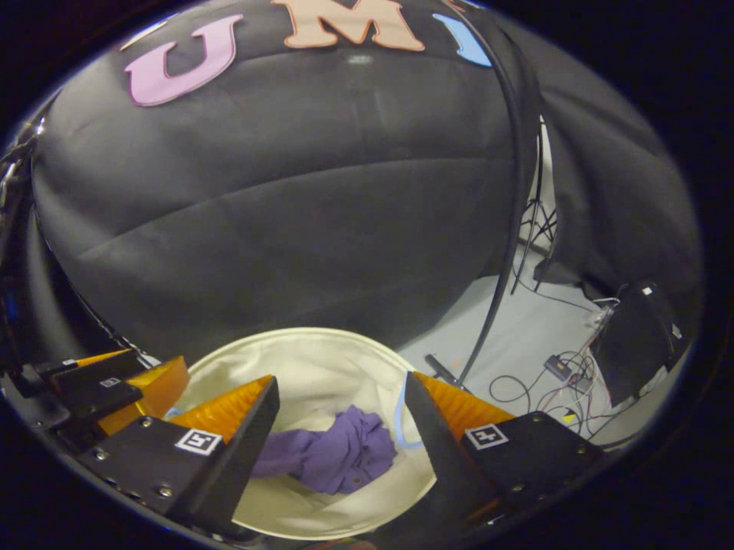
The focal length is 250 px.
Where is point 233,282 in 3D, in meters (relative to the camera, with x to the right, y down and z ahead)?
(-0.302, 0.017, 0.495)

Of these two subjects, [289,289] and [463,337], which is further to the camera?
[463,337]

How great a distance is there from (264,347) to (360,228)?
1.159 feet

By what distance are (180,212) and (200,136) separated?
0.183m

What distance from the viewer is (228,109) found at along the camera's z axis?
0.303 metres

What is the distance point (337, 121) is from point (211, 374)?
0.567m

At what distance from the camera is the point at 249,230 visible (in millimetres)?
452

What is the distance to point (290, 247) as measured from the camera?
0.509 meters

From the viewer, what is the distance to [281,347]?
0.365m

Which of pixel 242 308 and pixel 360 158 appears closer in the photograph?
pixel 360 158

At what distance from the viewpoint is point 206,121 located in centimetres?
29.9

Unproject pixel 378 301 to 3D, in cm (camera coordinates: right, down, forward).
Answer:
(3.5, 8.6, 70.4)

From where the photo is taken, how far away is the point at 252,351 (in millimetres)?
347

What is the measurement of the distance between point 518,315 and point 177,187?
3.912 ft

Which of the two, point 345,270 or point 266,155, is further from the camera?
point 345,270

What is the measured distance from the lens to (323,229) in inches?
20.22

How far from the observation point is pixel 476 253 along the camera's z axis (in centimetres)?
77.3

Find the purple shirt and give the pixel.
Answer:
(338,454)
